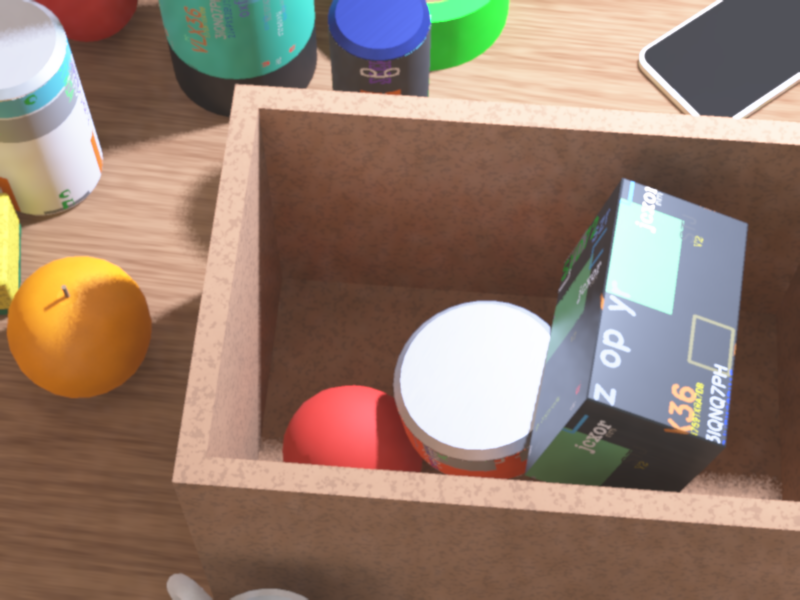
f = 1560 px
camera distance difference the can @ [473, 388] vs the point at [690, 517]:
4 inches.
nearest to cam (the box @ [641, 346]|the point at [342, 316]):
The box @ [641, 346].
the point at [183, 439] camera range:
26 inches.
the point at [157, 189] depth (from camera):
36 inches.
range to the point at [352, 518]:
26 inches.
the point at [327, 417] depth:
30 inches.
